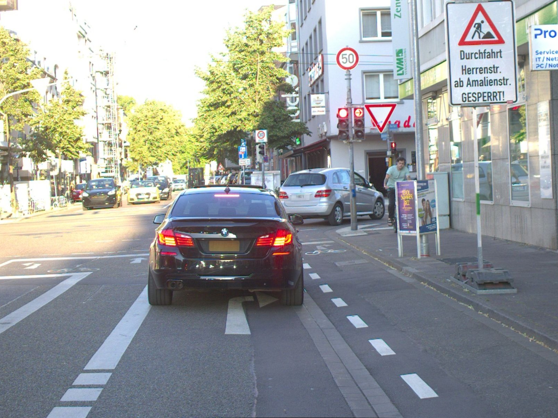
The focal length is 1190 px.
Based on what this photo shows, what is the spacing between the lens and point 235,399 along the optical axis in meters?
8.58

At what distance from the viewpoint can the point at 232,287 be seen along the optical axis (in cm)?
1356

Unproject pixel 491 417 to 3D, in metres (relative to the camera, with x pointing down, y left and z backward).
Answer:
(1.31, -1.35, -7.56)

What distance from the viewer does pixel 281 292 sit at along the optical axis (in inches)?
540

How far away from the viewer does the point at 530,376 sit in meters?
8.83

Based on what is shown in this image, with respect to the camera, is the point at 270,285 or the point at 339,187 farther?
the point at 339,187

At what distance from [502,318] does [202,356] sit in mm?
3131

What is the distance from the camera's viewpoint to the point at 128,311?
14296 millimetres

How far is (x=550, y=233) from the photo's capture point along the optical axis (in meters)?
19.7

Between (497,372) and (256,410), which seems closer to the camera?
(256,410)

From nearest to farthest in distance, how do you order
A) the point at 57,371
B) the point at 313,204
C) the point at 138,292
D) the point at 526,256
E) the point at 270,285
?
the point at 57,371
the point at 270,285
the point at 138,292
the point at 526,256
the point at 313,204

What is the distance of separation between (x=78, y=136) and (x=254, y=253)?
2577 inches

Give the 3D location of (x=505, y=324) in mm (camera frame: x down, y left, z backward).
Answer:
(1111, -2194, -11580)

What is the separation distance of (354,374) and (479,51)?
591 cm

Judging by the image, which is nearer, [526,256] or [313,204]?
[526,256]

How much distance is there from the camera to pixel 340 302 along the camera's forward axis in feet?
49.1

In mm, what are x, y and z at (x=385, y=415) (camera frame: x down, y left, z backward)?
(1363, -708, -7933)

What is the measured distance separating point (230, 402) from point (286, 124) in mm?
54135

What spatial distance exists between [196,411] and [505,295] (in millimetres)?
6207

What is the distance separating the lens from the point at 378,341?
36.9 ft

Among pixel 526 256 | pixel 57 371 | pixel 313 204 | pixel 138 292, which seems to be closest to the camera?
pixel 57 371

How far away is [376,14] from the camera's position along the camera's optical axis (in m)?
59.6

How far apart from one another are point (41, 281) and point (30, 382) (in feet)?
30.8
